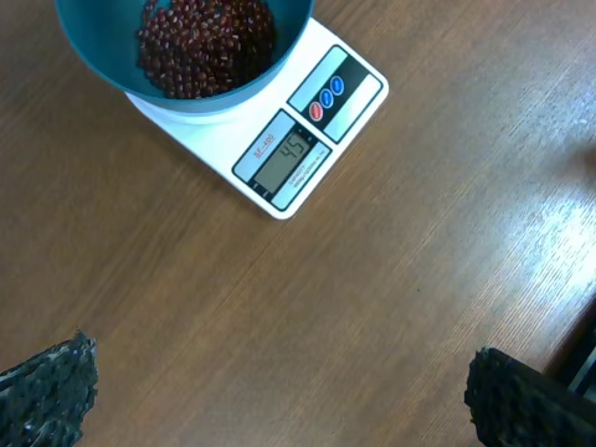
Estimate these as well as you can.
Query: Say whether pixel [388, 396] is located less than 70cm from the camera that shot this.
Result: Yes
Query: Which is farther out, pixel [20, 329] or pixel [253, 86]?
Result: Pixel [20, 329]
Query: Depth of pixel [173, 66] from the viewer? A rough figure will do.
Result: 31cm
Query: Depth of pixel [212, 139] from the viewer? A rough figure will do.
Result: 33cm
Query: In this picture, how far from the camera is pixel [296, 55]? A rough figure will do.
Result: 34cm
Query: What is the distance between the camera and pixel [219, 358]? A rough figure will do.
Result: 33cm
